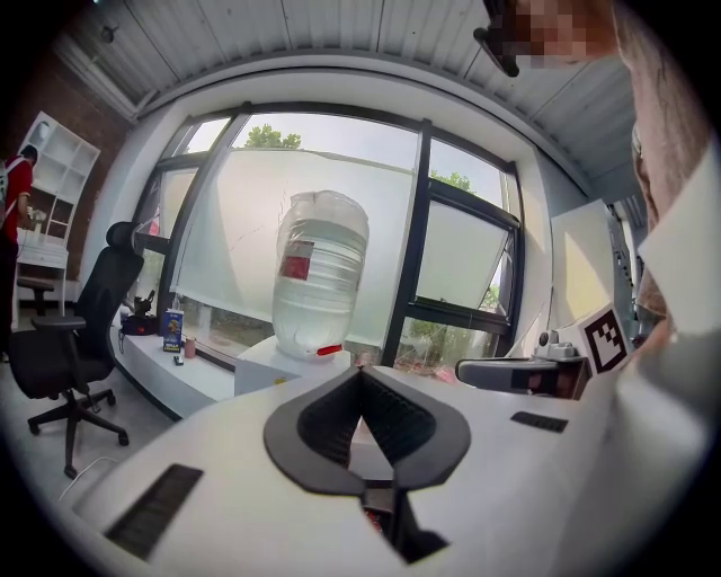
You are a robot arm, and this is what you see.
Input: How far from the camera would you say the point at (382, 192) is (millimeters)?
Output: Roughly 1049 mm
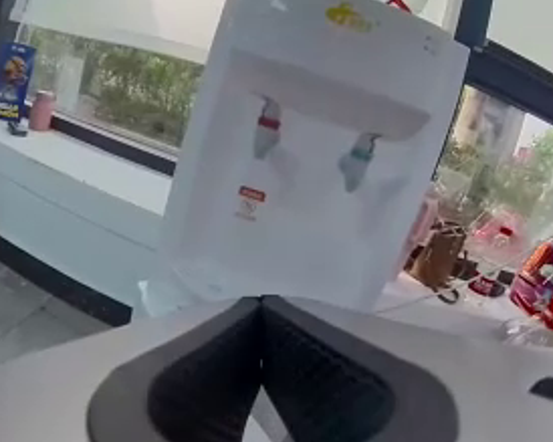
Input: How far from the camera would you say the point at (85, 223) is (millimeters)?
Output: Roughly 706 mm
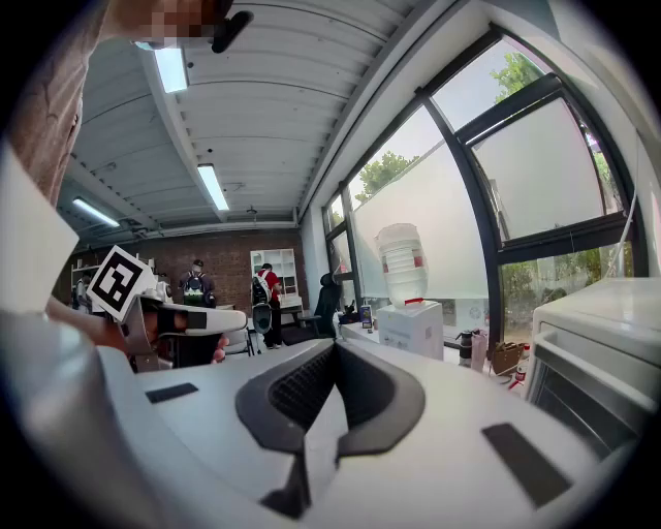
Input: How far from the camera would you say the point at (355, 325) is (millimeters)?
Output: Roughly 2055 mm
